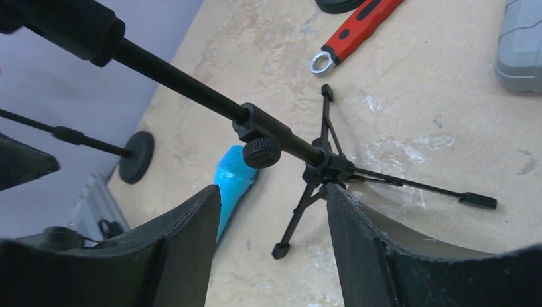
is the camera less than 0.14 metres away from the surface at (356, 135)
No
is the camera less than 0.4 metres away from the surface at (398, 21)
Yes
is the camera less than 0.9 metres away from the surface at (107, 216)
Yes
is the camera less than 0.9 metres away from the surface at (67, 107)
Yes
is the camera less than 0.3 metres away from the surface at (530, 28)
Yes
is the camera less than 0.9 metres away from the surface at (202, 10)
Yes
